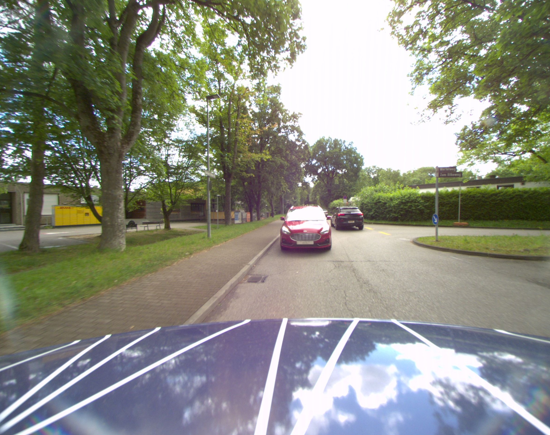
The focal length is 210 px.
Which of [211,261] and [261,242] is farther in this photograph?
[261,242]

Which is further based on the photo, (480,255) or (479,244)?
(479,244)

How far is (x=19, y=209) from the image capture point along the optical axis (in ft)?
67.0

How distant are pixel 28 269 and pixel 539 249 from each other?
58.4 feet

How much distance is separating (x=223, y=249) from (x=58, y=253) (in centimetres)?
901

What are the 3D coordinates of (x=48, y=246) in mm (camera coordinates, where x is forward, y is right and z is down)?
(12858, -12903, 1659)

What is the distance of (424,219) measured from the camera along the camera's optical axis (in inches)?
660

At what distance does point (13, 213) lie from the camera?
20.8 meters

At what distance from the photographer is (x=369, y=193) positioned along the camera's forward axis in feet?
68.6

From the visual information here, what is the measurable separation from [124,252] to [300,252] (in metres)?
5.62

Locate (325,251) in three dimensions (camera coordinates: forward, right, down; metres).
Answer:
(7.84, 1.92, 1.26)

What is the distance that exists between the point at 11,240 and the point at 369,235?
2285 centimetres

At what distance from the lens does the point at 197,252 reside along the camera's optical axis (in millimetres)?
7377

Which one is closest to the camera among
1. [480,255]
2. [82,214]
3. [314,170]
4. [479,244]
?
[480,255]

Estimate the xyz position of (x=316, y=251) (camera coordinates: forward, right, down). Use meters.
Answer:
(7.16, 1.43, 1.16)

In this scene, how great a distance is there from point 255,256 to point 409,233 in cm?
1037

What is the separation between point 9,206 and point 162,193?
13.5 metres

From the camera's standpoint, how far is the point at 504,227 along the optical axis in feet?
44.3

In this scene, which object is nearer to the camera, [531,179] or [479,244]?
[479,244]

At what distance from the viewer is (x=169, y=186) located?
20.5 meters

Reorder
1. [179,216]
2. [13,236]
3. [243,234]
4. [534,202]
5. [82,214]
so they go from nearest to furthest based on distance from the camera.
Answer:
[243,234] < [534,202] < [13,236] < [82,214] < [179,216]

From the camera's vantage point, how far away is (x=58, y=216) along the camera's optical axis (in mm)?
20642

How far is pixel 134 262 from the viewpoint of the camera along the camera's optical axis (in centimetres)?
581
